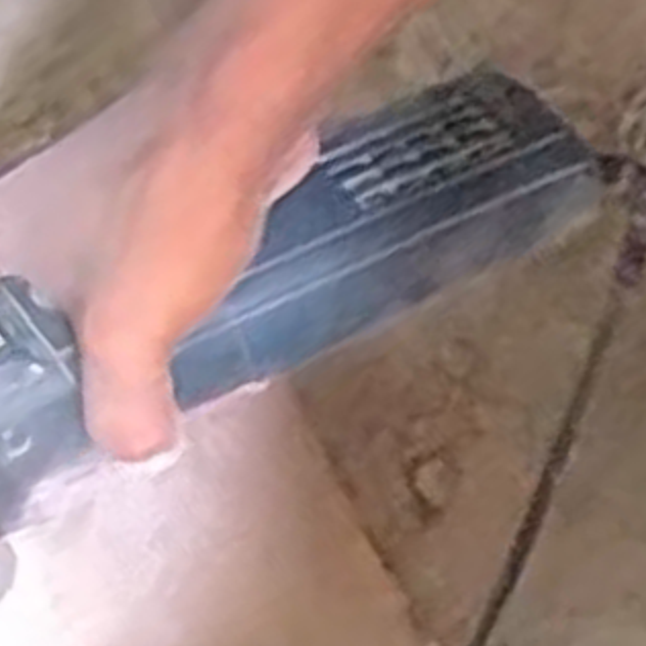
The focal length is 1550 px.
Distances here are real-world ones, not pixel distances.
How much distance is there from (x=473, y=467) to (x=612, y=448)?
5.4 cm

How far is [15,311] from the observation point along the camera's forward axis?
0.44 metres

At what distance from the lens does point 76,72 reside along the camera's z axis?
0.68 meters

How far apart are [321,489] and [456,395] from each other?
74 mm

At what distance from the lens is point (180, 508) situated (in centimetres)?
53.5

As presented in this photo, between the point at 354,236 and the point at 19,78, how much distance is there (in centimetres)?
28.1

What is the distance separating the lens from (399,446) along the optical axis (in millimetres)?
578

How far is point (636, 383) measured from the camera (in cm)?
60.8

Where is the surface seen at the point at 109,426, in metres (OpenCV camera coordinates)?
(-0.059, 0.028, 0.424)

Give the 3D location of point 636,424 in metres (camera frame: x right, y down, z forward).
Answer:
(0.118, 0.039, 0.596)

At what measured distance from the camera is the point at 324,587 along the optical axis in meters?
0.52

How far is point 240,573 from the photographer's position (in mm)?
520

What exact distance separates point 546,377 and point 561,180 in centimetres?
15.0

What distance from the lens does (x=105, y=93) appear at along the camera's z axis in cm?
67.9

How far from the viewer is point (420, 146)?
0.46 metres

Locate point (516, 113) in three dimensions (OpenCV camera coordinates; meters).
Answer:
(0.056, -0.061, 0.469)
